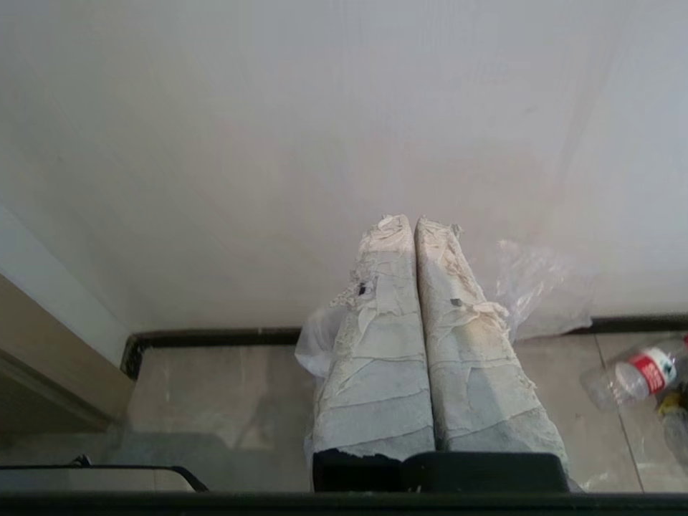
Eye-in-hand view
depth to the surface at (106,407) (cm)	77
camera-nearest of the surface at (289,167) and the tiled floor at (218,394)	surface at (289,167)
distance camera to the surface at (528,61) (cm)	41
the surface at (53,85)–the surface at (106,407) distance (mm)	529
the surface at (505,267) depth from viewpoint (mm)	676
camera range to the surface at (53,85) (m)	0.45
